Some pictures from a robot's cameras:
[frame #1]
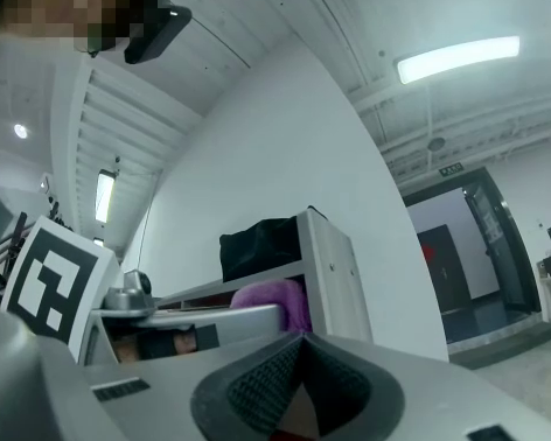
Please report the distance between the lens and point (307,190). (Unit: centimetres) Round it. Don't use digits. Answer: thirty-five centimetres
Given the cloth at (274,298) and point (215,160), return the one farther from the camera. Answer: point (215,160)
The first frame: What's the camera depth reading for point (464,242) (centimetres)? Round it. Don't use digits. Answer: one hundred ninety-seven centimetres
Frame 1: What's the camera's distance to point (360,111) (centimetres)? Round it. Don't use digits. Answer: one hundred thirty-eight centimetres
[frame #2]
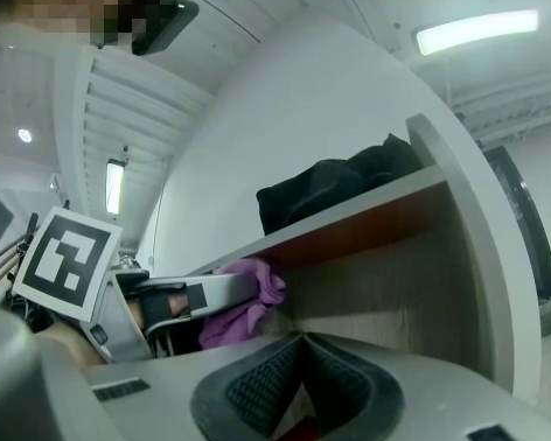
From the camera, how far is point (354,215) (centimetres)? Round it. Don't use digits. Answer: eleven centimetres
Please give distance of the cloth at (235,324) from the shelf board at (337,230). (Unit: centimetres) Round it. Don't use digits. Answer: thirteen centimetres
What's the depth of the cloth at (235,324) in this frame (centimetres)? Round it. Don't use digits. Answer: fifteen centimetres
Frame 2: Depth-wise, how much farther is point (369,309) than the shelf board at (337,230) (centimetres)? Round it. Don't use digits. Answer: six centimetres
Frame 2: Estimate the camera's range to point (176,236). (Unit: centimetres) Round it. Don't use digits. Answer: ninety-five centimetres
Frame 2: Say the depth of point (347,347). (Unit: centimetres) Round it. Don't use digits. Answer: seven centimetres
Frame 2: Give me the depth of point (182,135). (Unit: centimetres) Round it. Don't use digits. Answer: one hundred eighty-seven centimetres
